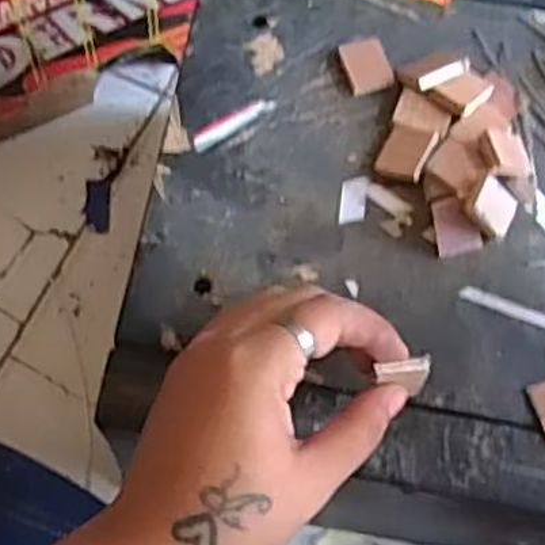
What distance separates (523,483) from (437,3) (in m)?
0.229

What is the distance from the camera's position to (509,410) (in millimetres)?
360

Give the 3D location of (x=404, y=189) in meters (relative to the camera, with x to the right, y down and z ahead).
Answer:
(0.058, -0.037, 0.392)

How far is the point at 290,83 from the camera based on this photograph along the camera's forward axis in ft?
1.340

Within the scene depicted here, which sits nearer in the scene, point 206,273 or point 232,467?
point 232,467

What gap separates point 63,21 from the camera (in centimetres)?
53.8

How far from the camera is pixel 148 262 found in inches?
14.48

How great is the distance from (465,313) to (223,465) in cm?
14.3

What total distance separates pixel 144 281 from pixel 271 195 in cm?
7.0

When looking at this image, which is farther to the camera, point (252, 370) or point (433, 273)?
point (433, 273)

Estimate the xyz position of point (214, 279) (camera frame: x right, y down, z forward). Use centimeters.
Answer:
(-2.6, 0.3, 36.9)

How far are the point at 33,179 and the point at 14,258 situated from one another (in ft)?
0.208

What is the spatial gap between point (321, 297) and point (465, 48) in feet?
0.584

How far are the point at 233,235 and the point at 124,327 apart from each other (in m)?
0.064

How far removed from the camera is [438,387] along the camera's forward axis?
1.180 ft

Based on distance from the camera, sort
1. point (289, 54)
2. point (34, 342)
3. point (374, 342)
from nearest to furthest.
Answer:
point (374, 342), point (289, 54), point (34, 342)

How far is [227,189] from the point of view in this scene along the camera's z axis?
38.6 cm

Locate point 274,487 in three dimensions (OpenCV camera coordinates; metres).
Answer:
(0.000, 0.072, 0.288)

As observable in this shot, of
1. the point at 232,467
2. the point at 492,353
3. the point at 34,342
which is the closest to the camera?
the point at 232,467

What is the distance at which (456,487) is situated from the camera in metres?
0.348

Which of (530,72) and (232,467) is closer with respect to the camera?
(232,467)

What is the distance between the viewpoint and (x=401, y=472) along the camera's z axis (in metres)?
0.348

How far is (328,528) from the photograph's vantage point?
1.756ft
